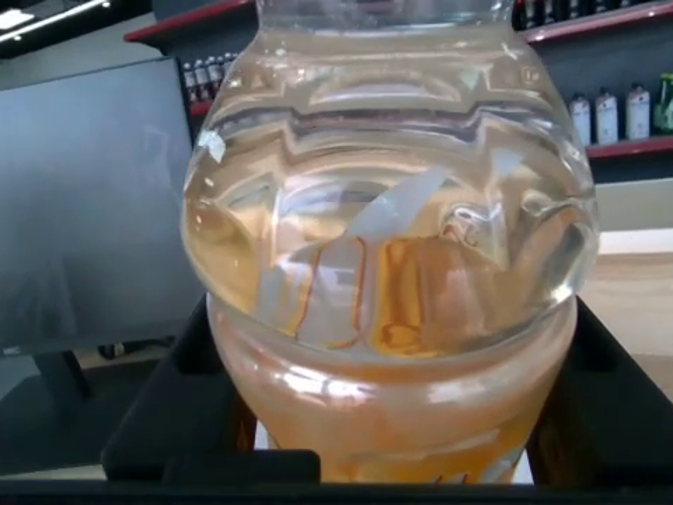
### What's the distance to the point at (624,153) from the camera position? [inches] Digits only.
65.4

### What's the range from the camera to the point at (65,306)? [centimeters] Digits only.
49.7

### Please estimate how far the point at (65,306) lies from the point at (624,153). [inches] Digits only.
71.9

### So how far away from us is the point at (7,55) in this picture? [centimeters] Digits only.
490.3

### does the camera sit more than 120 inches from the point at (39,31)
yep

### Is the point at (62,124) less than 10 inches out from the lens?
nope

